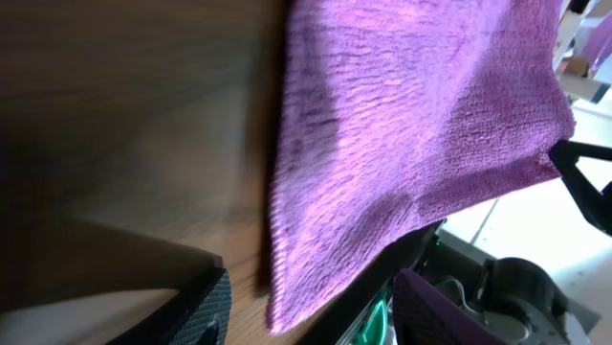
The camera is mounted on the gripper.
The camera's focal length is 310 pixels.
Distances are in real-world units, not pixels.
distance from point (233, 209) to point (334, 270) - 72 mm.
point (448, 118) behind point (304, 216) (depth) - 89 mm.
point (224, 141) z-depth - 74 mm.
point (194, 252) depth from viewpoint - 84 mm.
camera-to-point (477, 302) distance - 334 mm.
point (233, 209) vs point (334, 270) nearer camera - Point (233, 209).
